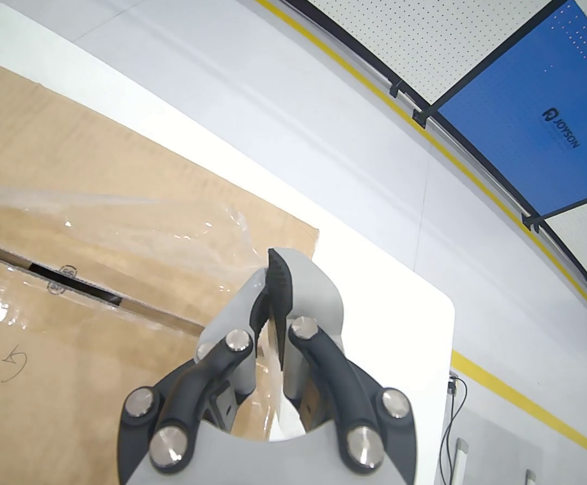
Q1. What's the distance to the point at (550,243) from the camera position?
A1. 2.67 m

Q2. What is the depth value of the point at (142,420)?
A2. 0.06 m

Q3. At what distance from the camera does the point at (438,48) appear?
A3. 1.77 m

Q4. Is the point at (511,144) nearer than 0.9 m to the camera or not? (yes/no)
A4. no

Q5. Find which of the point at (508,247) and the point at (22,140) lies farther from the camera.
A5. the point at (508,247)

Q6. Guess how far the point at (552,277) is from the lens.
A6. 2.44 m

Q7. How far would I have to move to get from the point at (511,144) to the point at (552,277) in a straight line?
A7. 1.35 m

